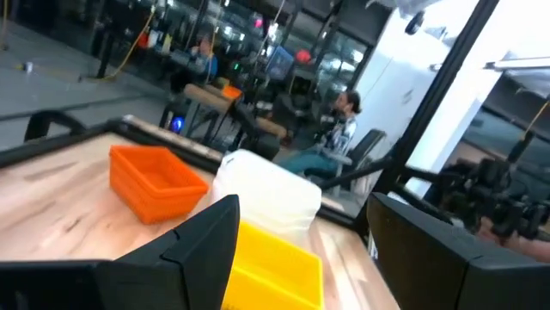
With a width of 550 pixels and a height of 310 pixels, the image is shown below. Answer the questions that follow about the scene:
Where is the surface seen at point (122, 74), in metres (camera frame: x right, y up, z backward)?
(-2.173, 1.163, -3.862)

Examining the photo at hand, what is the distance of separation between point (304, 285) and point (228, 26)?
396.9 cm

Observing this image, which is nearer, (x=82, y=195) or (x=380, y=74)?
(x=82, y=195)

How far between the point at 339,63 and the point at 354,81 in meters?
0.371

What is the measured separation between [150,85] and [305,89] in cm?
388.6

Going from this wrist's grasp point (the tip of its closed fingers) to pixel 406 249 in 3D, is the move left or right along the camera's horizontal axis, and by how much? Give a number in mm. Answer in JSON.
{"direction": "right", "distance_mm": 26}

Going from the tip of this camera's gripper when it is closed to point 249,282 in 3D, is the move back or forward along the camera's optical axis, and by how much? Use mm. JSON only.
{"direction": "forward", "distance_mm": 218}

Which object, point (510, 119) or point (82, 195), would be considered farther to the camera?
point (510, 119)

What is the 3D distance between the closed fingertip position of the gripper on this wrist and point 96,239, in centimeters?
37.3

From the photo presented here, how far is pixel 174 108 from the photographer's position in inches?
101.28

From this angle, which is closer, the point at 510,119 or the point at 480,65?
the point at 480,65

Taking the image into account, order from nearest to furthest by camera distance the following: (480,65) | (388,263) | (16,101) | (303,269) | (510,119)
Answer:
(388,263)
(303,269)
(16,101)
(480,65)
(510,119)

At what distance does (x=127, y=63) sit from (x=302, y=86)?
13.112 feet

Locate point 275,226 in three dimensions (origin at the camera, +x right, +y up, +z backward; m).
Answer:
(-0.004, -0.119, -0.487)

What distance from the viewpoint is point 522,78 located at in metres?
3.548

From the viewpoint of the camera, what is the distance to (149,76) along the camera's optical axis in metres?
3.911

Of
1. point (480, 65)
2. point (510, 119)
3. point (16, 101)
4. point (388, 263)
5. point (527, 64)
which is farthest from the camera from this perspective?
point (510, 119)

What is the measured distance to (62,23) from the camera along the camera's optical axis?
3.827 metres

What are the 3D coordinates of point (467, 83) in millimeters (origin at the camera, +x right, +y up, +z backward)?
(2376, 925, -3459)

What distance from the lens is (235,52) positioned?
3.867 meters

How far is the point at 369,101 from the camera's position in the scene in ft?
13.746

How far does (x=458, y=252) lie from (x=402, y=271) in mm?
24

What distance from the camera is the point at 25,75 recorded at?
2.863 meters

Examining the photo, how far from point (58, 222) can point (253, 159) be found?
328 millimetres

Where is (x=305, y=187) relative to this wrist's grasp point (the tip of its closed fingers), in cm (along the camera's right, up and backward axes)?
(4.5, -4.0, -44.8)

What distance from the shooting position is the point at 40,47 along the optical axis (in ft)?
12.324

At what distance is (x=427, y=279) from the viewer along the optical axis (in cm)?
6.9
